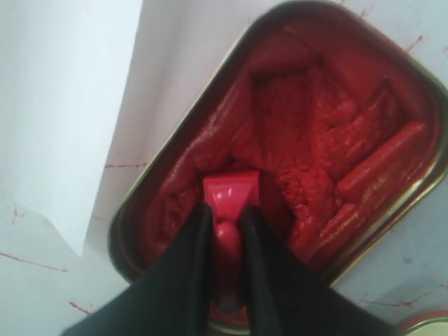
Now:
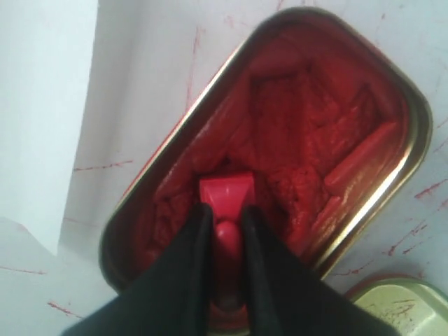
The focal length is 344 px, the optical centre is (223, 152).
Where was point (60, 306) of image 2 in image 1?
[82, 307]
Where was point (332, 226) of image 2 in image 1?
moved
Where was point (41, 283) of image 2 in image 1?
[64, 281]
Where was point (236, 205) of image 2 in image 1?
moved
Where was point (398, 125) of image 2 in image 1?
moved
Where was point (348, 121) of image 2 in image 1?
moved
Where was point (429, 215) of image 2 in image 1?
out of view
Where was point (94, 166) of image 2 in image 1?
[127, 163]
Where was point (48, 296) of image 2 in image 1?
[70, 295]
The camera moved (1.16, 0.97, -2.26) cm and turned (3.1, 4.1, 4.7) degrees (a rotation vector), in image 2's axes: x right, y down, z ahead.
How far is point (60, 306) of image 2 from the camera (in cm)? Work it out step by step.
Match in image 1: (82, 307)
Lens distortion: small
Without the rotation = (82, 307) rotated by (-3.1, -4.1, -4.7) degrees = (63, 348)
Shift in y = 348 - 306 = 42 px
Pixels from centre = 348 - 152 = 196 px
Depth = (focal length * move down - pixels from centre * move ahead) / shift = (344 * 0.97 - 196 * (-2.26)) / 42 = (333.68 - (-442.96)) / 42 = 776.64 / 42 = 18.5 cm
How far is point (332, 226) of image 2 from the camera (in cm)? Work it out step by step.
Match in image 1: it moved, so can't triangulate
Depth: about 14.5 cm
